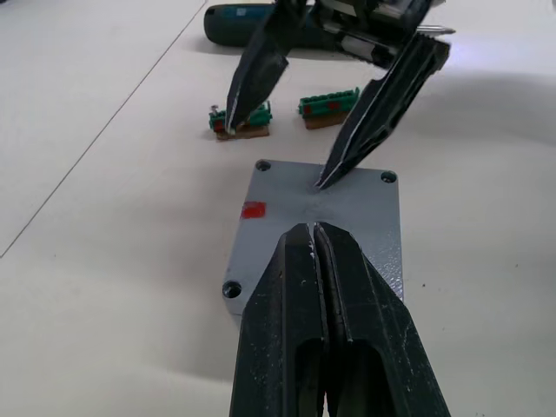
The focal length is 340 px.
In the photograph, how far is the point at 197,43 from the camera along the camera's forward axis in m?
0.334

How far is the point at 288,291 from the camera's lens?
0.208 feet

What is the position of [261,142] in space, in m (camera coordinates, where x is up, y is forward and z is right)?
(0.048, 0.245, -0.012)

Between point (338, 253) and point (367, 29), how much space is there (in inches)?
4.87

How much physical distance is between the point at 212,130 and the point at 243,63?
0.311ft

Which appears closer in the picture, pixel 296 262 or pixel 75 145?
pixel 296 262

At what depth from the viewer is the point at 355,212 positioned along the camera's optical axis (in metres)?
0.136

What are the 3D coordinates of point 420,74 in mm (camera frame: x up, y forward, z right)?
(56, 139, 59)

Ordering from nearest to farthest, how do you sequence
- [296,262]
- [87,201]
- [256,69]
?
1. [296,262]
2. [256,69]
3. [87,201]

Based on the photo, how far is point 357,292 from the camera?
2.49 inches

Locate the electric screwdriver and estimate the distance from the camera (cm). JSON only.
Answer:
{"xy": [236, 19], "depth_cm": 29.9}

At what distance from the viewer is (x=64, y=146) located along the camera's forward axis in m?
0.256

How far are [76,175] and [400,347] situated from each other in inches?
9.63

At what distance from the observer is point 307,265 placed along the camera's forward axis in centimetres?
7.0

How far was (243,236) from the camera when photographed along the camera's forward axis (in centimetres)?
14.5

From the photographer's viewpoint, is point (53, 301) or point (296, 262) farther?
point (53, 301)

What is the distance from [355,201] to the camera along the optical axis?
5.48 inches

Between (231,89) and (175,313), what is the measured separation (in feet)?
0.380
